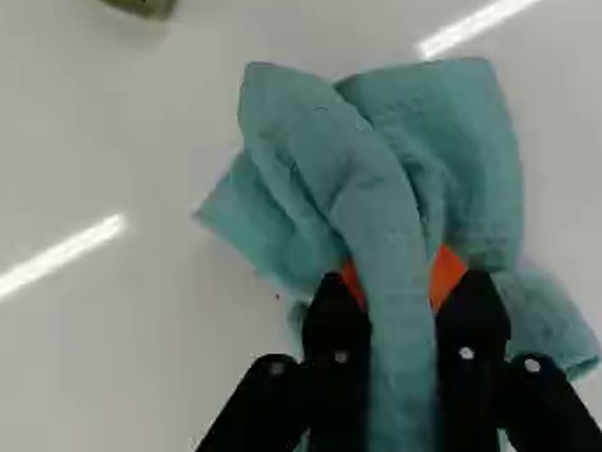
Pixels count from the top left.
is the towel located at column 350, row 156 more distant from the lens than the spot at pixel column 4, row 307
Return a boolean.

False

